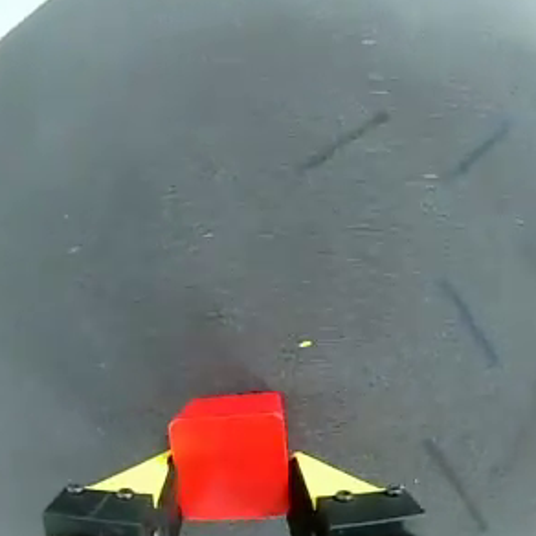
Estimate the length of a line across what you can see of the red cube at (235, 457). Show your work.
Actual span: about 3.0 cm
Opposite edges: (173, 463), (289, 453)
Apparent span = sqrt((289 - 173)^2 + (463 - 453)^2) = 116 px
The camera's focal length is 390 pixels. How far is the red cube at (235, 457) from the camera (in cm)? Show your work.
Depth = focal length * actual span / apparent span = 390 * 3.0 / 116 = 10.1 cm
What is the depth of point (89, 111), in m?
0.134
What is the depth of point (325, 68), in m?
0.122
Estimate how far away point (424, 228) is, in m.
0.116
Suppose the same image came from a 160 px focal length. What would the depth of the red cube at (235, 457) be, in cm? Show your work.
Depth = focal length * actual span / apparent span = 160 * 3.0 / 116 = 4.1 cm
